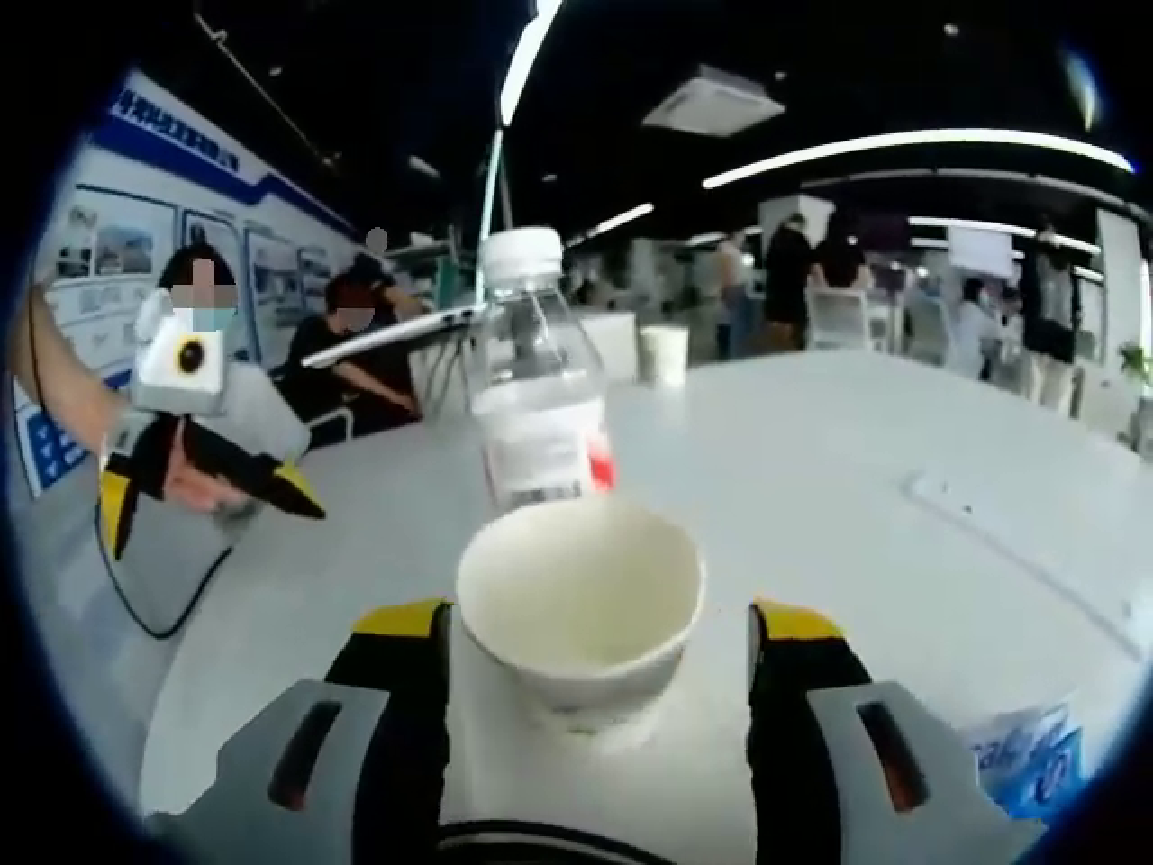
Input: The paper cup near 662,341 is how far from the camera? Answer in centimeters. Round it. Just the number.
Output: 54
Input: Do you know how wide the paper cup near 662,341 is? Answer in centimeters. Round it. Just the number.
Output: 7
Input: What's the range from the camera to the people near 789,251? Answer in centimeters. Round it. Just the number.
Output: 261
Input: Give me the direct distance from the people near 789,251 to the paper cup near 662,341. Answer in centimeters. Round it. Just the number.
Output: 294
